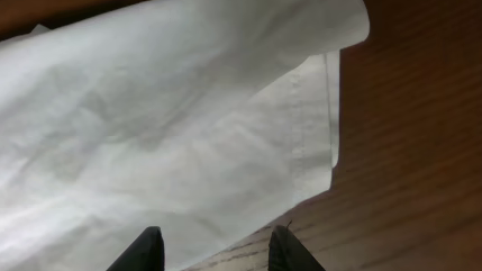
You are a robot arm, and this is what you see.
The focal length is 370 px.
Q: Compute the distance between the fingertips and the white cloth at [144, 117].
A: Around 0.124 meters to the white cloth.
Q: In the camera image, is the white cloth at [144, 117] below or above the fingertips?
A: The white cloth at [144, 117] appears above the fingertips in the camera image.
